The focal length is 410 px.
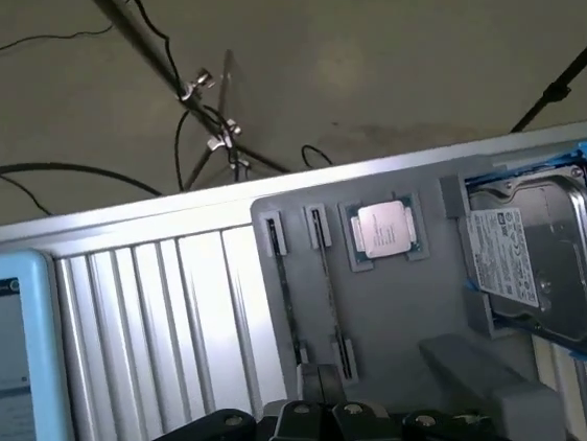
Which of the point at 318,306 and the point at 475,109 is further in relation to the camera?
the point at 475,109

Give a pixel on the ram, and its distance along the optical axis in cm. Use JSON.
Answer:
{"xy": [329, 292], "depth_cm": 34.1}

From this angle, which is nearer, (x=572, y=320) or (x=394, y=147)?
(x=572, y=320)

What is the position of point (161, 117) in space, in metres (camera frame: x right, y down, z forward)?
(-0.393, -0.306, 1.212)

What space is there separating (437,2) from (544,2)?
0.321m

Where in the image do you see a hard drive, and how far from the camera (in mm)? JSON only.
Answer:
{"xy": [536, 263], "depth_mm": 243}

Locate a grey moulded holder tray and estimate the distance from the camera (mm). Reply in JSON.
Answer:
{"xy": [408, 321], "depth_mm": 345}

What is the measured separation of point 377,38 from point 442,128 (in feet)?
1.078

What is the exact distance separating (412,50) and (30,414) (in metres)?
1.252

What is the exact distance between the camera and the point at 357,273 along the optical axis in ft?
1.130

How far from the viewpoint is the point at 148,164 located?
1.203 m

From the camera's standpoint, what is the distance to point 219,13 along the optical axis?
3.983 feet

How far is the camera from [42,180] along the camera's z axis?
1197 mm

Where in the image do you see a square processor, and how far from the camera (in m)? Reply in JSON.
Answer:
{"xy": [383, 227], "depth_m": 0.333}

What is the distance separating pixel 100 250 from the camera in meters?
0.351

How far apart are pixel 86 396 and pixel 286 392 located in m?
0.173

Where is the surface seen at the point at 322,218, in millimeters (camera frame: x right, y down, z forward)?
(22, -1, 324)

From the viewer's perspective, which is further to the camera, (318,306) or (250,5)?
(250,5)

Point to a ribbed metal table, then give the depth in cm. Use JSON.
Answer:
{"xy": [160, 321], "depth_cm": 35.1}

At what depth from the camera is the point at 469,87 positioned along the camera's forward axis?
122.1 cm

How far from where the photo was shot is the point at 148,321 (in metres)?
0.351

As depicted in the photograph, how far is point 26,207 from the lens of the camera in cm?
119.0
